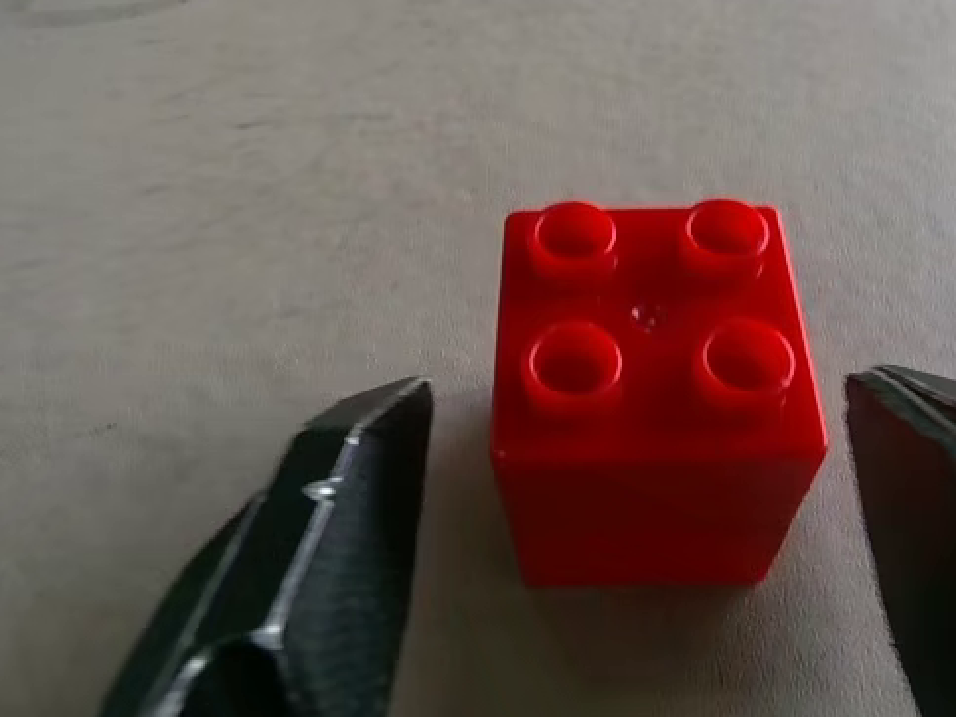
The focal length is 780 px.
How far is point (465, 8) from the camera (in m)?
0.183
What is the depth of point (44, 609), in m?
0.099
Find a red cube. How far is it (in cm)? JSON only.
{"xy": [660, 429], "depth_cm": 8.0}
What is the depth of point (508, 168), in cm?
15.1
